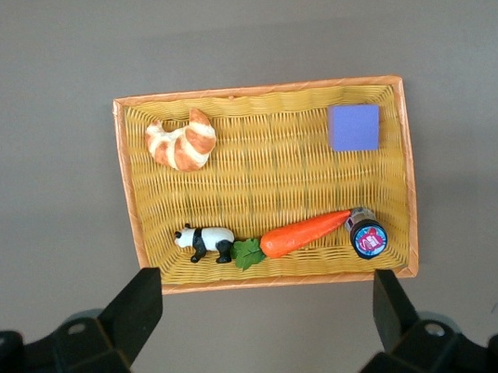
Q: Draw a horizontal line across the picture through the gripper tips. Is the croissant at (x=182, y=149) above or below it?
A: Above.
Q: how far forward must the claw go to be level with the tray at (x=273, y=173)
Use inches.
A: Around 15.4 in.
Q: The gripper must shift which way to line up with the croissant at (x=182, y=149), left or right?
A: Left.
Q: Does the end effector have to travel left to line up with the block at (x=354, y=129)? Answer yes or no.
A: No.
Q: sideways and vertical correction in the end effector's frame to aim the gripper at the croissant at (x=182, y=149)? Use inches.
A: Left: 5.5 in, up: 1.5 in.
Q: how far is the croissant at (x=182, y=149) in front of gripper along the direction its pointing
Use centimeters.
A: Around 34.3 cm.
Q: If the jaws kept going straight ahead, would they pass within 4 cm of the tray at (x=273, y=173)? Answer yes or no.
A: Yes.
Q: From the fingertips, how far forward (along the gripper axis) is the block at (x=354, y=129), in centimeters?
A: Around 32.5 cm.
